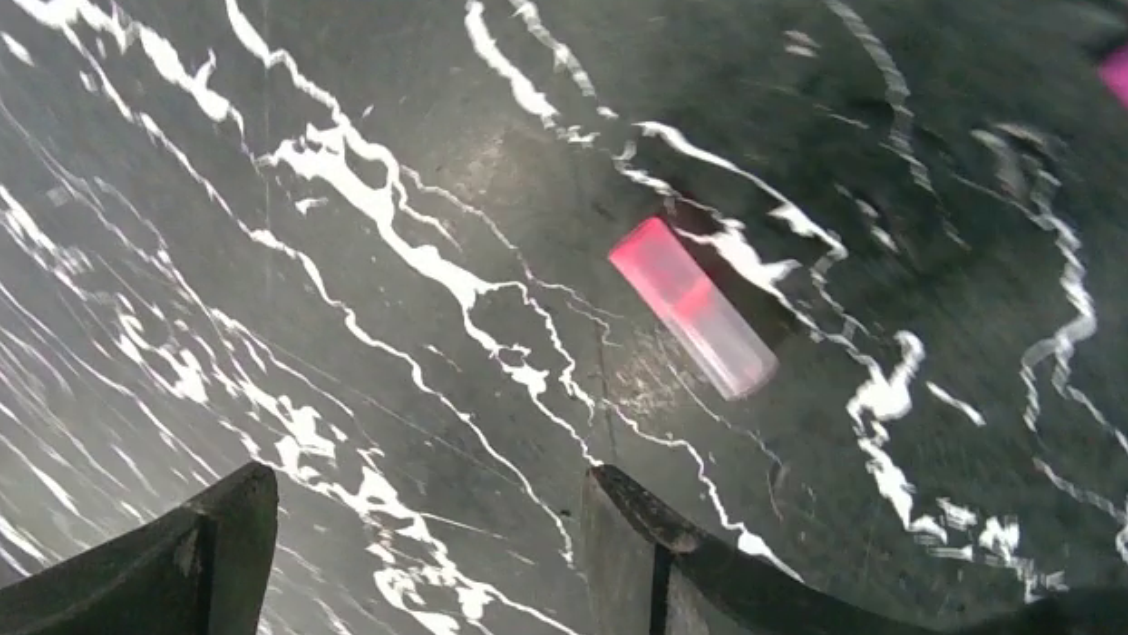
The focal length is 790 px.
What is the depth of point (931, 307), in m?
0.141
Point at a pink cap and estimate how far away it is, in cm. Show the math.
Location: (648, 256)
Endpoints: (631, 232), (758, 385)
Apparent size = √((758 - 631)² + (385 - 232)²) = 199 px
True size ≈ 4.0 cm
Distance = focal length · true size / apparent size = 790 · 4.0 / 199 = 15.9 cm
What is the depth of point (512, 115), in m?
0.160
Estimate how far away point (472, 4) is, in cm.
15.1
